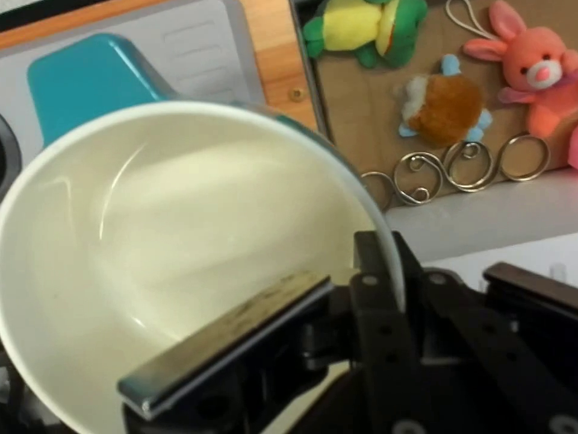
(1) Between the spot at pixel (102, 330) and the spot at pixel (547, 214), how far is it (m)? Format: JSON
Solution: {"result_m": 0.247}
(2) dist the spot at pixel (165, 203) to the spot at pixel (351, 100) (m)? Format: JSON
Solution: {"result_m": 0.171}
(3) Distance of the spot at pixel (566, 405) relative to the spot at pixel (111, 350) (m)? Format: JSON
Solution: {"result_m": 0.160}
